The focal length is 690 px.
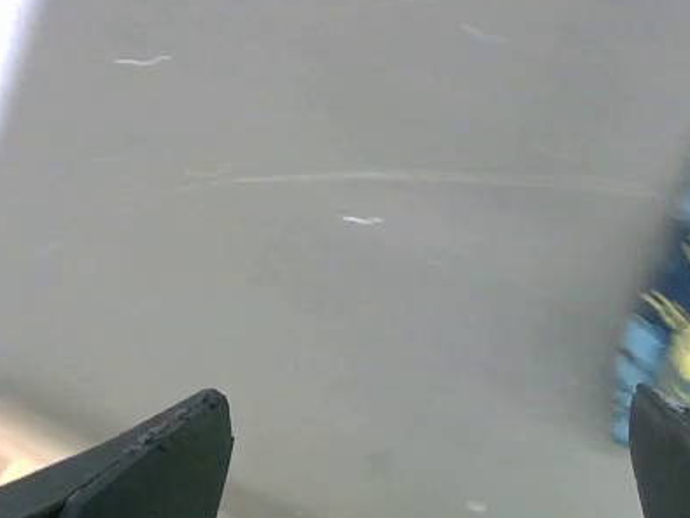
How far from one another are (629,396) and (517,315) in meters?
0.079

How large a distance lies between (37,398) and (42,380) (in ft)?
0.040

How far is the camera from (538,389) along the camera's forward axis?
0.321m

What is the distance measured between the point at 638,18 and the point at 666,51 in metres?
0.022

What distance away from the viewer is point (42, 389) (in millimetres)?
467

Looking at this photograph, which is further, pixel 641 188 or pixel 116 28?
pixel 116 28

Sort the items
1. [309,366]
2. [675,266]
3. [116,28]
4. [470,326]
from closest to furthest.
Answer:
[675,266] → [470,326] → [309,366] → [116,28]

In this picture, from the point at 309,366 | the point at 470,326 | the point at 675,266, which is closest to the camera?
the point at 675,266

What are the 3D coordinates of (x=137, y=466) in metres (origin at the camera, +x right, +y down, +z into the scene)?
(-0.031, 0.031, 0.105)

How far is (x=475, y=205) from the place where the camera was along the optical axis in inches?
13.60

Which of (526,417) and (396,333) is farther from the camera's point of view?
(396,333)

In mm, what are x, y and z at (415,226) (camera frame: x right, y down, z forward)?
(38, -17, 359)

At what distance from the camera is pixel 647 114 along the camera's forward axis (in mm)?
312

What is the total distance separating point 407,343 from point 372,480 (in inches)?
2.96

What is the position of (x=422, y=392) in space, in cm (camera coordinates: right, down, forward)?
(4.0, 6.9, 34.8)

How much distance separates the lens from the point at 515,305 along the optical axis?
331 millimetres

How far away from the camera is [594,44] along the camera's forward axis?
1.071 ft

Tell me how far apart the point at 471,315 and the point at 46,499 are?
10.68 inches

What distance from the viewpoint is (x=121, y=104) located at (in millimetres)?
459

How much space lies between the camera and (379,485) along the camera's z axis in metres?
0.353

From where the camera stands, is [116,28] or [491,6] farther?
[116,28]

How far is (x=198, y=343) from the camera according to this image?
414mm

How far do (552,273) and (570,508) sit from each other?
0.371 ft
